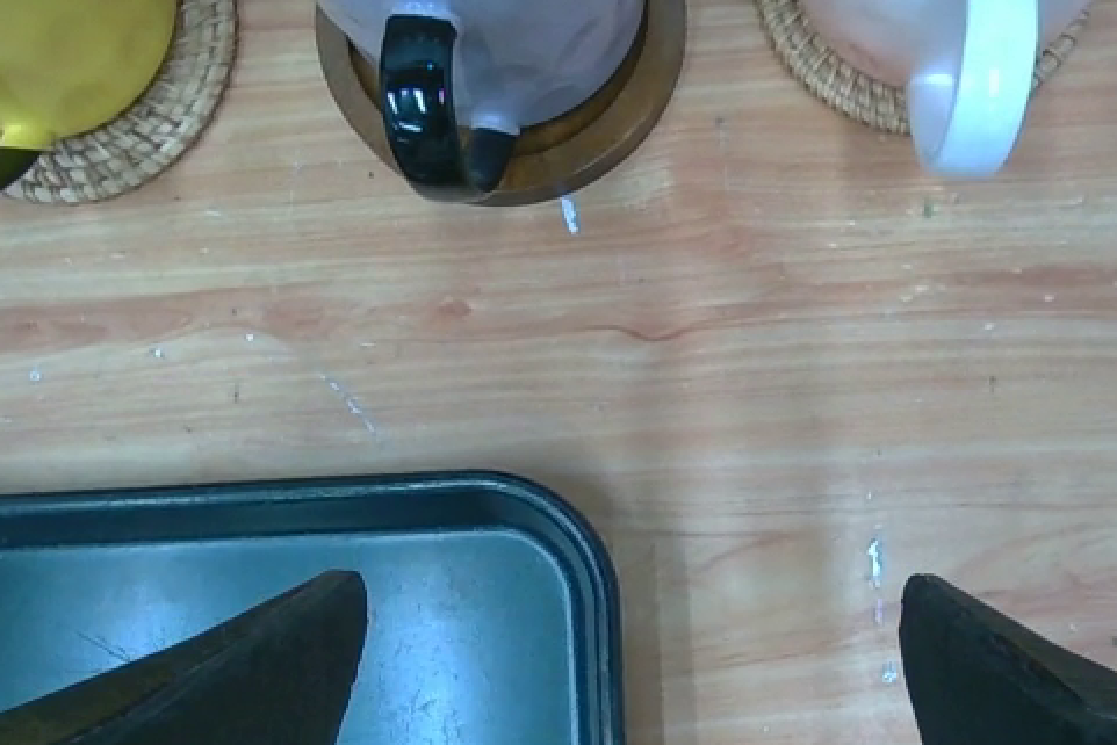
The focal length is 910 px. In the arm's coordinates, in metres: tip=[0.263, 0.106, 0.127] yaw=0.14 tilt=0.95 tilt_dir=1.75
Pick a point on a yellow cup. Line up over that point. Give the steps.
Yellow cup: at (33, 26)
Where the gripper would land: (665, 580)
Gap right in the picture ≈ -0.154 m
Gap up in the picture ≈ 0.138 m
Picture right, in the arm's axes = (cos(yaw), sin(yaw)) = (cos(0.14), sin(0.14)) = (0.990, 0.140)
Picture up, in the arm's axes = (-sin(yaw), cos(yaw)) = (-0.140, 0.990)
Move = gap right * picture right + gap up * picture up = -0.154 * (0.990, 0.140) + 0.138 * (-0.140, 0.990) = (-0.172, 0.115) m
Target = tip + move = (0.263, 0.106) + (-0.172, 0.115) = (0.091, 0.221) m
Distance to move = sqrt((-0.172)^2 + 0.115^2) = 0.207 m
Lined up already (within 0.02 m)? 0.207 >= 0.02, so no
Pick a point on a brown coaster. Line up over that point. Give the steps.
Brown coaster: at (616, 105)
Where the gripper would land: (665, 580)
Gap right in the picture ≈ -0.013 m
Gap up in the picture ≈ 0.136 m
Picture right, in the arm's axes = (cos(yaw), sin(yaw)) = (cos(0.14), sin(0.14)) = (0.990, 0.140)
Picture up, in the arm's axes = (-sin(yaw), cos(yaw)) = (-0.140, 0.990)
Move = gap right * picture right + gap up * picture up = -0.013 * (0.990, 0.140) + 0.136 * (-0.140, 0.990) = (-0.032, 0.133) m
Target = tip + move = (0.263, 0.106) + (-0.032, 0.133) = (0.231, 0.239) m
Distance to move = sqrt((-0.032)^2 + 0.133^2) = 0.137 m
Lined up already (within 0.02 m)? 0.137 >= 0.02, so no
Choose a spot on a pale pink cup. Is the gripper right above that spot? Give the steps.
Pale pink cup: at (950, 1)
Where the gripper would land: (665, 580)
Gap right in the picture ≈ 0.067 m
Gap up in the picture ≈ 0.129 m
Picture right, in the arm's axes = (cos(yaw), sin(yaw)) = (cos(0.14), sin(0.14)) = (0.990, 0.140)
Picture up, in the arm's axes = (-sin(yaw), cos(yaw)) = (-0.140, 0.990)
Move = gap right * picture right + gap up * picture up = 0.067 * (0.990, 0.140) + 0.129 * (-0.140, 0.990) = (0.048, 0.137) m
Target = tip + move = (0.263, 0.106) + (0.048, 0.137) = (0.311, 0.243) m
Distance to move = sqrt(0.048^2 + 0.137^2) = 0.145 m
Lined up (within 0.02 m)? 0.145 >= 0.02, so no
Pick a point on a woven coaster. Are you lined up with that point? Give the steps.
Woven coaster: at (152, 105)
Where the gripper would land: (665, 580)
Gap right in the picture ≈ -0.155 m
Gap up in the picture ≈ 0.142 m
Picture right, in the arm's axes = (cos(yaw), sin(yaw)) = (cos(0.14), sin(0.14)) = (0.990, 0.140)
Picture up, in the arm's axes = (-sin(yaw), cos(yaw)) = (-0.140, 0.990)
Move = gap right * picture right + gap up * picture up = -0.155 * (0.990, 0.140) + 0.142 * (-0.140, 0.990) = (-0.173, 0.119) m
Target = tip + move = (0.263, 0.106) + (-0.173, 0.119) = (0.090, 0.225) m
Distance to move = sqrt((-0.173)^2 + 0.119^2) = 0.210 m
Lined up (within 0.02 m)? 0.210 >= 0.02, so no
